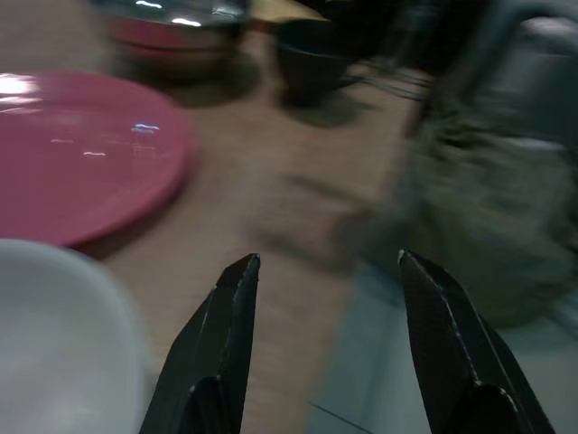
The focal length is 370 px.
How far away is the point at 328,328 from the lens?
0.691ft

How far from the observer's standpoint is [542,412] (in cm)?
6.1

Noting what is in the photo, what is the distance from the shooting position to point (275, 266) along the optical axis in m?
0.235

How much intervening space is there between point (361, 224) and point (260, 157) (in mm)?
102

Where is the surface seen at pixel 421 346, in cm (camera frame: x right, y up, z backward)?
(3.1, -3.0, -8.5)

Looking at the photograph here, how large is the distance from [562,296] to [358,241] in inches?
27.68

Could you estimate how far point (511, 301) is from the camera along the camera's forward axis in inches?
27.46

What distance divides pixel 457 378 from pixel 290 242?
0.185 meters

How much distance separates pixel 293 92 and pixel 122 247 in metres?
0.221

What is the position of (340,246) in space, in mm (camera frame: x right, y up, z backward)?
(35, -20, -256)

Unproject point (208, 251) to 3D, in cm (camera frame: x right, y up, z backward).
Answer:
(-5.3, -2.2, -23.6)

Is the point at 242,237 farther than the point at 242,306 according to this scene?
Yes

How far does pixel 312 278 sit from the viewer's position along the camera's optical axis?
0.763 ft

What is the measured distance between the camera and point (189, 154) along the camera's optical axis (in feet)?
0.927

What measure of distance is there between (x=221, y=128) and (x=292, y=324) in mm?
196

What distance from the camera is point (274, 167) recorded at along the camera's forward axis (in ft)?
0.994

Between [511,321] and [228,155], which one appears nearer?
[228,155]

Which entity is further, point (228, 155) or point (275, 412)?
point (228, 155)

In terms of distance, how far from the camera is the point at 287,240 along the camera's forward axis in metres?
0.252

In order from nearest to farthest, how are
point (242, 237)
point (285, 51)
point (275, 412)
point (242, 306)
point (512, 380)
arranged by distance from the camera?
point (512, 380), point (242, 306), point (275, 412), point (242, 237), point (285, 51)

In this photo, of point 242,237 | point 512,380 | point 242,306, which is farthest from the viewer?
point 242,237

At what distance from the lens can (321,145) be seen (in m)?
0.334

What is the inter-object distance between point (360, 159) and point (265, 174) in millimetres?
91
